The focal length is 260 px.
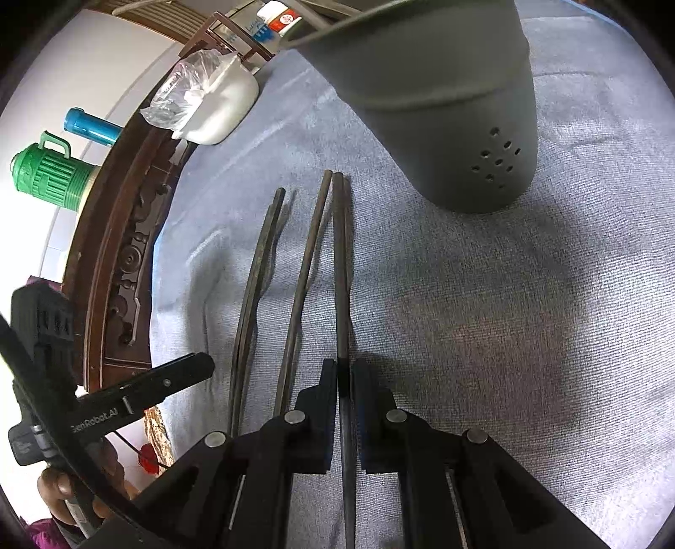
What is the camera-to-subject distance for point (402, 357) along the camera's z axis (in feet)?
0.37

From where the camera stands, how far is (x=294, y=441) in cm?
7.3

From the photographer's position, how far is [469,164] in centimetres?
7.4

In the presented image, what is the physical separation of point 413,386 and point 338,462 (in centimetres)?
6.1

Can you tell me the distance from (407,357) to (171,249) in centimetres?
41.0

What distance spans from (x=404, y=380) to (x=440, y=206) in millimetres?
84

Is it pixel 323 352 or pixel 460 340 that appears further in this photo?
pixel 323 352

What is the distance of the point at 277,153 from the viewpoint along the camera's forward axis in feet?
0.71

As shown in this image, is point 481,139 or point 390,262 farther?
point 390,262

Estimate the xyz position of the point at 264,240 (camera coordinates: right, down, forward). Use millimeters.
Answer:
(-57, -42, 183)

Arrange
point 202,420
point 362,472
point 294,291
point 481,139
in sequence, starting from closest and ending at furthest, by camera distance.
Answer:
point 481,139
point 362,472
point 294,291
point 202,420

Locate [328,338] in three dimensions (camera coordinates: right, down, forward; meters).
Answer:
(-0.007, 0.022, 0.139)

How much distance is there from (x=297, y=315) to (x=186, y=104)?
0.36 m

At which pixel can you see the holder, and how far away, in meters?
(456, 118), 0.055 meters

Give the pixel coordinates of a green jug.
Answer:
(50, 173)

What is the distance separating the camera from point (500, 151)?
0.215ft

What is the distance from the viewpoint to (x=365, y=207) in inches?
5.62

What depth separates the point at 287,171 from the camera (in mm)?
199

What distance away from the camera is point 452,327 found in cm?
10.3
